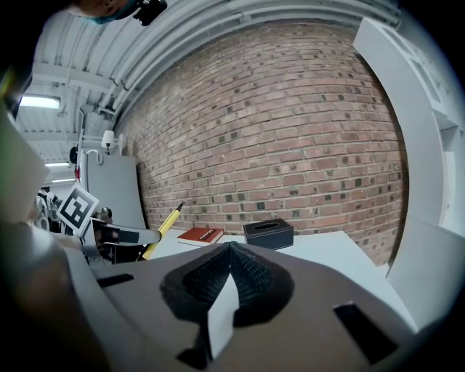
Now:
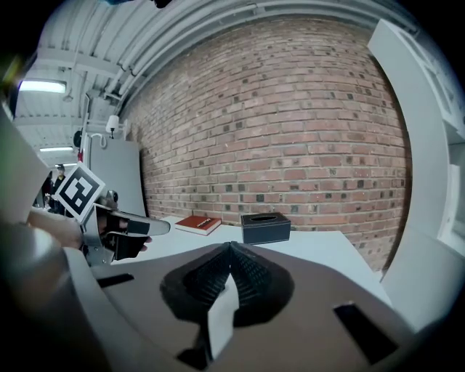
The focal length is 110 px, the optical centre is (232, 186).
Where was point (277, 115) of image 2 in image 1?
[271, 123]
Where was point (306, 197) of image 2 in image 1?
[306, 201]
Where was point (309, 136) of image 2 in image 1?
[304, 141]
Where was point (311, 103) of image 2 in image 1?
[303, 108]
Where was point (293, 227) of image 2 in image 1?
[295, 231]
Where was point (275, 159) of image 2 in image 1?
[272, 166]
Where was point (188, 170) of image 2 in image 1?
[186, 182]
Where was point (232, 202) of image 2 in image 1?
[233, 212]
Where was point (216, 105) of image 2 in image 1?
[210, 117]
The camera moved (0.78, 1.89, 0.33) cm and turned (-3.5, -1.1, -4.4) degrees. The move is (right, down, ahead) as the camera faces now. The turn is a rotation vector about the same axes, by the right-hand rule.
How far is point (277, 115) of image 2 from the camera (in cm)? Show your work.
Match in image 1: (271, 123)
Lens distortion: too large to triangulate
Estimated depth ≈ 47.9 cm
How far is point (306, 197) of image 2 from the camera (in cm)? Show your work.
Match in image 1: (306, 201)
Lens distortion: too large to triangulate
Estimated depth ≈ 47.5 cm
